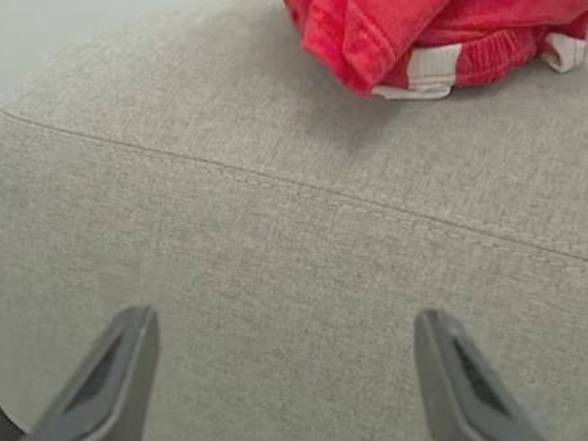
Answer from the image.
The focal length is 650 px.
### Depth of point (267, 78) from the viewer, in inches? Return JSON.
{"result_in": 13.1}

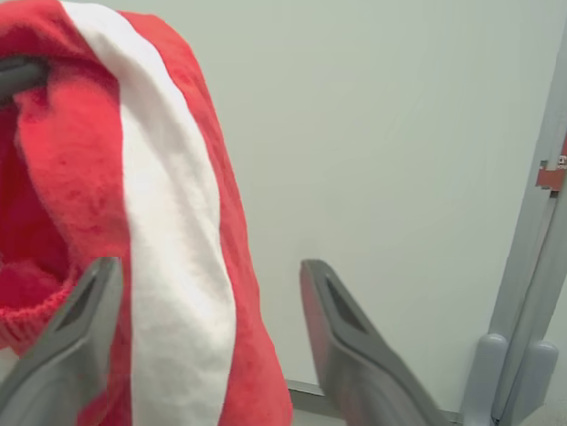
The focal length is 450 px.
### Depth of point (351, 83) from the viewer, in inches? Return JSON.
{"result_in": 26.0}

